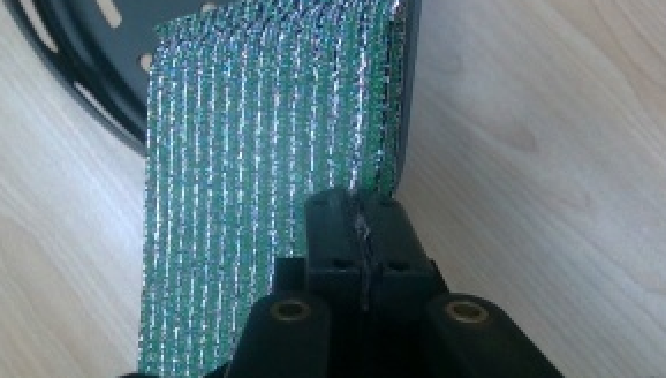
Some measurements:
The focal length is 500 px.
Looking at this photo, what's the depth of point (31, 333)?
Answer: ~23.8cm
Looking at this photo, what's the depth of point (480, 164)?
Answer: ~23.5cm
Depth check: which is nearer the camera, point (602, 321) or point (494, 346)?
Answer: point (494, 346)
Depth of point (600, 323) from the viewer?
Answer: ~22.5cm
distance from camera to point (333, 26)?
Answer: ~13.3cm
